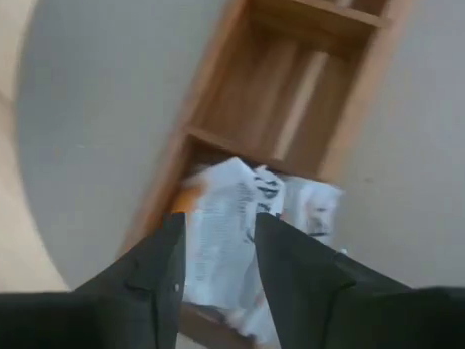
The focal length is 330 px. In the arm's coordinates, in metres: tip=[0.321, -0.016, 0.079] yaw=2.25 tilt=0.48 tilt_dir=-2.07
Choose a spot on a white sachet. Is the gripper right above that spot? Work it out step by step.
White sachet: at (219, 238)
Where the gripper would land: (230, 220)
Gap right in the picture ≈ -0.003 m
Gap up in the picture ≈ -0.007 m
Picture right, in the arm's axes = (cos(yaw), sin(yaw)) = (cos(2.25), sin(2.25)) = (-0.628, 0.778)
Picture up, in the arm's axes = (-sin(yaw), cos(yaw)) = (-0.778, -0.628)
Move = gap right · picture right + gap up · picture up = -0.003 · (-0.628, 0.778) + (-0.007) · (-0.778, -0.628) = (0.007, 0.002) m
Target = tip + move = (0.321, -0.016) + (0.007, 0.002) = (0.328, -0.014) m
Distance to move = √(0.007² + 0.002²) = 0.007 m
Lined up (within 0.02 m)? 0.007 < 0.02, so yes
